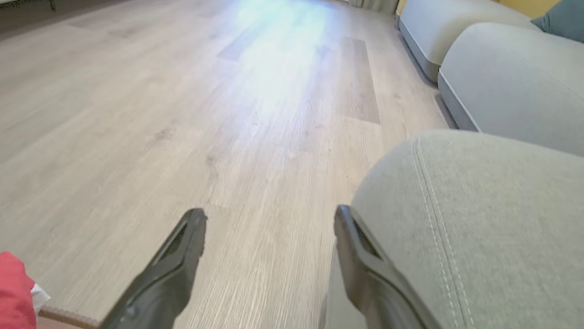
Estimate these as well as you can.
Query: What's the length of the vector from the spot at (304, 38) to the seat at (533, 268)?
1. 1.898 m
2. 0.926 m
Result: 1.
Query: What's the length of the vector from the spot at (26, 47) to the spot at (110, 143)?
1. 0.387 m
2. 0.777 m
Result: 2.
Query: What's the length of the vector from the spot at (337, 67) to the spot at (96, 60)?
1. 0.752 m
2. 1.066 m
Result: 2.
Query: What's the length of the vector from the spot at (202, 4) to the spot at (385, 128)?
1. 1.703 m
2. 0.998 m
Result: 1.
